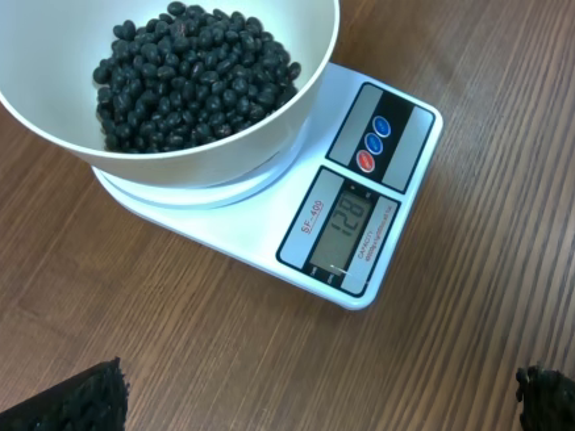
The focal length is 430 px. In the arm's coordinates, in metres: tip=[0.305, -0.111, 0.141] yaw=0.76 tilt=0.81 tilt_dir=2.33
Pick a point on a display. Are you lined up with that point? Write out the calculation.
Display: at (351, 210)
Where the gripper would land if it went straight down: (332, 392)
Gap right in the picture ≈ 0.011 m
Gap up in the picture ≈ 0.106 m
Picture right, in the arm's axes = (cos(yaw), sin(yaw)) = (cos(0.76), sin(0.76)) = (0.725, 0.689)
Picture up, in the arm's axes = (-sin(yaw), cos(yaw)) = (-0.689, 0.725)
Move = gap right × picture right + gap up × picture up = 0.011 × (0.725, 0.689) + 0.106 × (-0.689, 0.725) = (-0.065, 0.084) m
New position = tip + move = (0.305, -0.111) + (-0.065, 0.084) = (0.240, -0.027) m
Distance to move = √((-0.065)² + 0.084²) = 0.106 m
Lined up (within 0.02 m)? 0.106 ≥ 0.02, so no
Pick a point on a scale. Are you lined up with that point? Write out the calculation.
Scale: at (308, 217)
Where the gripper would land if it went straight down: (332, 392)
Gap right in the picture ≈ -0.015 m
Gap up in the picture ≈ 0.099 m
Picture right, in the arm's axes = (cos(yaw), sin(yaw)) = (cos(0.76), sin(0.76)) = (0.725, 0.689)
Picture up, in the arm's axes = (-sin(yaw), cos(yaw)) = (-0.689, 0.725)
Move = gap right × picture right + gap up × picture up = -0.015 × (0.725, 0.689) + 0.099 × (-0.689, 0.725) = (-0.079, 0.061) m
New position = tip + move = (0.305, -0.111) + (-0.079, 0.061) = (0.226, -0.050) m
Distance to move = √((-0.079)² + 0.061²) = 0.100 m
Lined up (within 0.02 m)? 0.100 ≥ 0.02, so no
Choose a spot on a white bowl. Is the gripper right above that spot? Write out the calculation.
White bowl: at (48, 38)
Where the gripper would land if it went straight down: (332, 392)
Gap right in the picture ≈ -0.157 m
Gap up in the picture ≈ 0.179 m
Picture right, in the arm's axes = (cos(yaw), sin(yaw)) = (cos(0.76), sin(0.76)) = (0.725, 0.689)
Picture up, in the arm's axes = (-sin(yaw), cos(yaw)) = (-0.689, 0.725)
Move = gap right × picture right + gap up × picture up = -0.157 × (0.725, 0.689) + 0.179 × (-0.689, 0.725) = (-0.237, 0.022) m
New position = tip + move = (0.305, -0.111) + (-0.237, 0.022) = (0.068, -0.089) m
Distance to move = √((-0.237)² + 0.022²) = 0.238 m
Lined up (within 0.02 m)? 0.238 ≥ 0.02, so no
